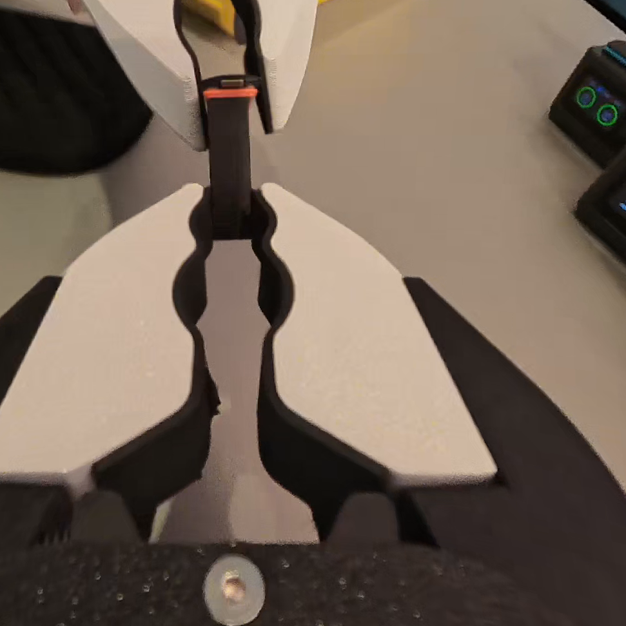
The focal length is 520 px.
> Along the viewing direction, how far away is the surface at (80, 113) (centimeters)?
About 24.5 cm.
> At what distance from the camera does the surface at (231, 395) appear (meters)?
About 0.206 m.
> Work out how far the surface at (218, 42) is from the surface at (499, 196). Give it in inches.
About 8.4 in.
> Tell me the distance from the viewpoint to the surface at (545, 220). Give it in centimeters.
About 30.0 cm.
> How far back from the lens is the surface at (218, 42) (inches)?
About 13.3 in.
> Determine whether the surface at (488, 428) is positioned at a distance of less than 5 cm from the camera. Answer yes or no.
No.
